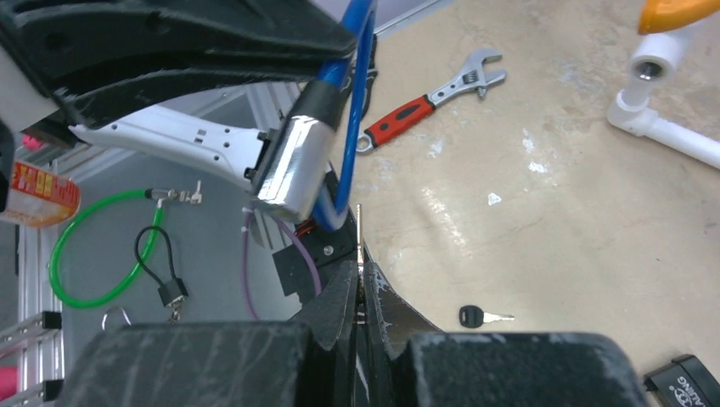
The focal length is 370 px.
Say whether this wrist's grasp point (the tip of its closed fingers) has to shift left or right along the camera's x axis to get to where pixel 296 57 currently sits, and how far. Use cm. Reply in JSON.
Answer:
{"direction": "left", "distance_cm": 2.9}

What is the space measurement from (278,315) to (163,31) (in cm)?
42.0

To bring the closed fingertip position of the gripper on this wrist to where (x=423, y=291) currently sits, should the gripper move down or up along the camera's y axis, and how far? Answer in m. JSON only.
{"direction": "down", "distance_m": 0.079}

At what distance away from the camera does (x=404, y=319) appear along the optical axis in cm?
8.5

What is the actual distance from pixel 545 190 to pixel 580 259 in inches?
3.69

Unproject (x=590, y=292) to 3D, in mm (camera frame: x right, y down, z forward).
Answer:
(256, 96, 419)

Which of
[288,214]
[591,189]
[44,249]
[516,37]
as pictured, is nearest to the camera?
[288,214]

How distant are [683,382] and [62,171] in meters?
1.002

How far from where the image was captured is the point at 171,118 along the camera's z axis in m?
0.403

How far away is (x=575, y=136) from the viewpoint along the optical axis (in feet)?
1.579

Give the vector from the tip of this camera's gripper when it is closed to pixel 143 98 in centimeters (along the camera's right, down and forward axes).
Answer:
(-9.8, -7.5, 1.6)

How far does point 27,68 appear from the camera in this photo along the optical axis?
0.451ft

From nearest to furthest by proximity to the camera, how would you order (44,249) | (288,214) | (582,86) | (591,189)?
(288,214), (591,189), (582,86), (44,249)

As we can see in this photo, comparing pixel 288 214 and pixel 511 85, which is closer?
pixel 288 214

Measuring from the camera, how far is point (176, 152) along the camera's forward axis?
40.2cm

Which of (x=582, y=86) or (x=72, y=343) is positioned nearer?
(x=582, y=86)

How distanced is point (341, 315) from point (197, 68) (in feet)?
0.440

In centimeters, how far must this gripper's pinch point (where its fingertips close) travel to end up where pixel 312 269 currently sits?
36.6

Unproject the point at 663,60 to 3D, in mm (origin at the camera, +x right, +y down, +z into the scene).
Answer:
(265, -132, 325)

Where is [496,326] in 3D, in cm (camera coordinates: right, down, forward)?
(15.3, 14.0, 43.3)

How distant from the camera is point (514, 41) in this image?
55.2cm

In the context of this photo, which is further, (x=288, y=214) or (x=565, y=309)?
(x=565, y=309)

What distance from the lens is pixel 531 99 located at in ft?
1.688

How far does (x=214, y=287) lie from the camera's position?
1.772 ft

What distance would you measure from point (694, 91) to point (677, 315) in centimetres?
28.4

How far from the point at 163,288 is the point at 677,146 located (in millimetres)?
701

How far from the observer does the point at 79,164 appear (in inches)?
27.90
